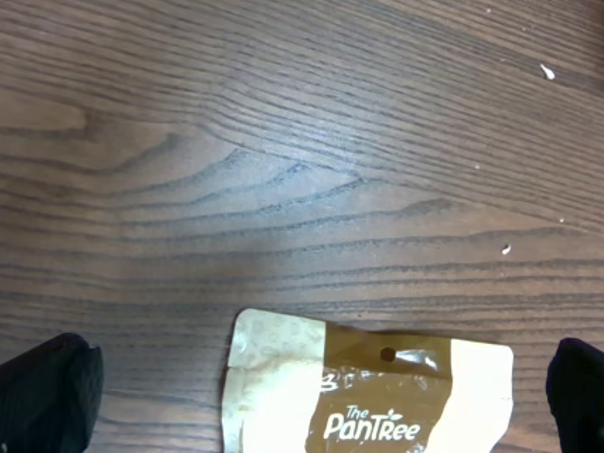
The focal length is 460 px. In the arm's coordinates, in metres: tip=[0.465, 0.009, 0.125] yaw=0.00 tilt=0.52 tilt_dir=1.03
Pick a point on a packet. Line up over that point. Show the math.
Packet: at (337, 390)
Where the gripper would land: (233, 266)
Offset right in the picture ≈ 0.046 m
Offset up in the picture ≈ -0.057 m
Picture right, in the arm's axes = (cos(yaw), sin(yaw)) = (cos(0.00), sin(0.00)) = (1.000, 0.000)
Picture up, in the arm's axes = (-sin(yaw), cos(yaw)) = (0.000, 1.000)
Move = offset right * picture right + offset up * picture up = 0.046 * (1.000, 0.000) + (-0.057) * (0.000, 1.000) = (0.046, -0.057) m
Goal = tip + move = (0.465, 0.009) + (0.046, -0.057) = (0.511, -0.048) m
Distance to move = sqrt(0.046^2 + (-0.057)^2) = 0.073 m
Already lined up (within 0.02 m)? 0.073 >= 0.02, so no
